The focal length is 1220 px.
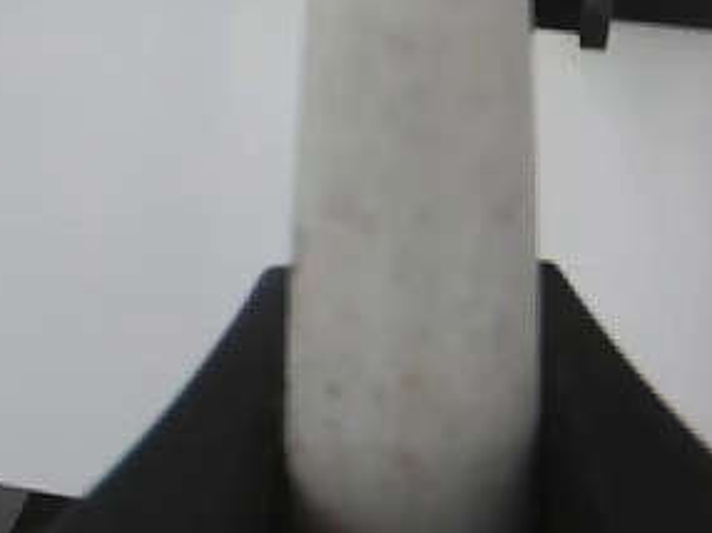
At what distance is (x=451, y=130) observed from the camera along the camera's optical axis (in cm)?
8.7

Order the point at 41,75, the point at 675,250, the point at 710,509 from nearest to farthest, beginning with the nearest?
the point at 710,509 → the point at 675,250 → the point at 41,75

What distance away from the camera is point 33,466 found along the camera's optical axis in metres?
0.40

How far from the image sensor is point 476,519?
89 mm

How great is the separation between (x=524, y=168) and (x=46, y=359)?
1.035 ft

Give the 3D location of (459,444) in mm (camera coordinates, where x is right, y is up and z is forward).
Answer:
(7, -12, 88)

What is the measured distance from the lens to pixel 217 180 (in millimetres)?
359

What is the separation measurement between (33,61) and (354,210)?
0.968 feet

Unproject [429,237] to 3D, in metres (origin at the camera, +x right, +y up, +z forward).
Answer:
(0.005, 0.002, 0.087)

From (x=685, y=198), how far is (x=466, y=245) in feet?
0.84

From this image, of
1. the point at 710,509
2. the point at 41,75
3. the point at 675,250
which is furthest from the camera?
the point at 41,75

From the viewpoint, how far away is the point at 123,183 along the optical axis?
0.37 m

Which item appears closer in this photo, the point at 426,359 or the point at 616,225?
the point at 426,359

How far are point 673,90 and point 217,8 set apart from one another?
0.426 ft

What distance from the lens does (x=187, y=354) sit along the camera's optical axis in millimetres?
376

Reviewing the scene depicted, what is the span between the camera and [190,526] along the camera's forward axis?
0.260ft

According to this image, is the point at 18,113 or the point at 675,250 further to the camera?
the point at 18,113

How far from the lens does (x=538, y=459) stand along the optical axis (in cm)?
9.2

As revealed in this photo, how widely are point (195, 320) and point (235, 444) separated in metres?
0.29

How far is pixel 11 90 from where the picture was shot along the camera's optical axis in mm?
365

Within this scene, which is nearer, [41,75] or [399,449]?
[399,449]

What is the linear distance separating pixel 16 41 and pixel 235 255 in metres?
0.09

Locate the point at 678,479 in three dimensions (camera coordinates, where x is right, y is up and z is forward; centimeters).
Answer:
(2.1, -1.4, 8.2)
